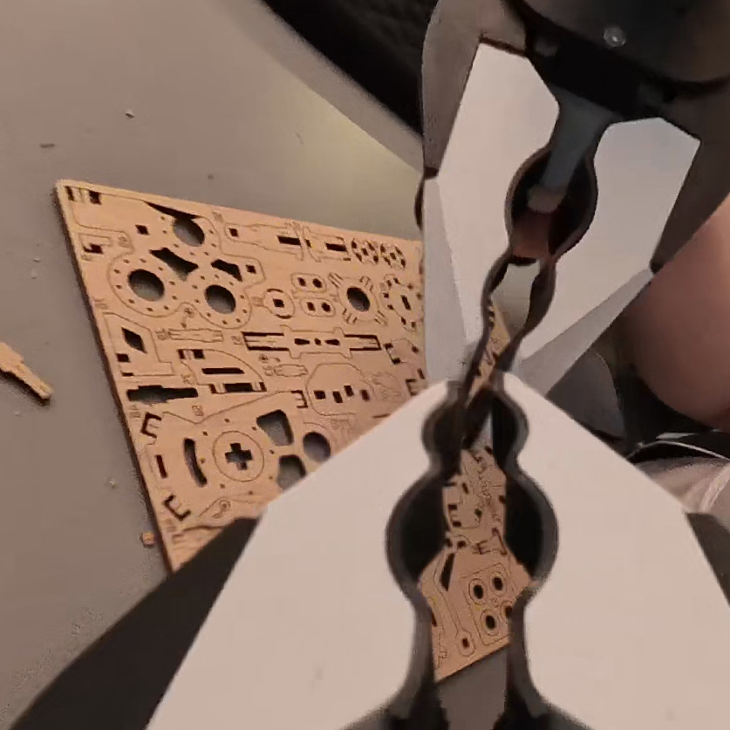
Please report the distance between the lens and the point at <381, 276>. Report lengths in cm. It's about 28.9 centimeters away.
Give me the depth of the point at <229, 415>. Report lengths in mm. Around 213 millimeters.
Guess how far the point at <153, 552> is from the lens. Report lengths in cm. 18.1 centimeters from the camera.
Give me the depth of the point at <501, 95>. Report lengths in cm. 18.6 centimeters or so.
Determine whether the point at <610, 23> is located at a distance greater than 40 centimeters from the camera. No
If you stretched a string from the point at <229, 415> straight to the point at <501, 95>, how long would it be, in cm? Estimated: 11.5 centimeters.
